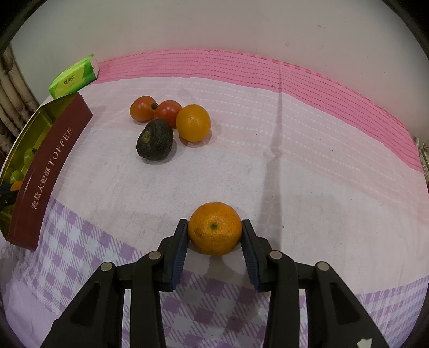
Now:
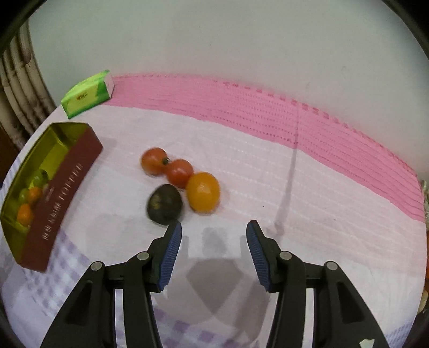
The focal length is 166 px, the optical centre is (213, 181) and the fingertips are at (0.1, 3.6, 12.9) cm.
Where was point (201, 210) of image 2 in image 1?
[193, 139]
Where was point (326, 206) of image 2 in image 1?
[321, 137]
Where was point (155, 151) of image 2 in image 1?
[144, 99]
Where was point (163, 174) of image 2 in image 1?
[153, 117]
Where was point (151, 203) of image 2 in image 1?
[141, 138]
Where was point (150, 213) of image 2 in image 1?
[140, 149]
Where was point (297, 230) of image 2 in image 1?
[295, 154]
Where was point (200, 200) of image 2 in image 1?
[191, 130]
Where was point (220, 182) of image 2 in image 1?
[210, 116]
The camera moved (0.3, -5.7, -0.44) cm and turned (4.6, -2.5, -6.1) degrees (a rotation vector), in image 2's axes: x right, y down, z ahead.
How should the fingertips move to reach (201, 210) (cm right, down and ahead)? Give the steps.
Same point in image 1: (193, 139)
Lens distortion: small
With the camera's turn undone = (193, 139) rotated by (-4.6, 2.5, 6.1) degrees = (204, 152)
Parallax in y = 152 - 210 = -58 px
Pixels from centre = 152 - 181 = -29 px
Depth = (focal length * move down - pixels from centre * move ahead) / parallax = (166 * (-5.7) - (-29) * (-0.44)) / (-58) = (-946.2 - 12.76) / (-58) = -958.96 / (-58) = 16.5 cm
Right of the camera = (x - centre x) * depth / focal length = (201 - 213) * 16.5 / 166 = -1.2 cm
Down from the camera = (y - centre y) * depth / focal length = (210 - 181) * 16.5 / 166 = 2.9 cm
Offset = (right, down, depth) - fingertips = (-1.2, 2.9, 16.5) - (0.1, 3.6, 12.9) = (-1.3, -0.7, 3.6) cm
Between the fingers? no
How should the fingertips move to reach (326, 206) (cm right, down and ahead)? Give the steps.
Same point in image 1: (321, 137)
Lens distortion: too large to triangulate
Depth ~ 17.1 cm
Right of the camera ~ 14.2 cm
Down from the camera ~ 3.1 cm
Offset = (right, down, depth) - fingertips = (14.2, 3.1, 17.1) - (0.1, 3.6, 12.9) = (14.1, -0.5, 4.2) cm
Between the fingers? no
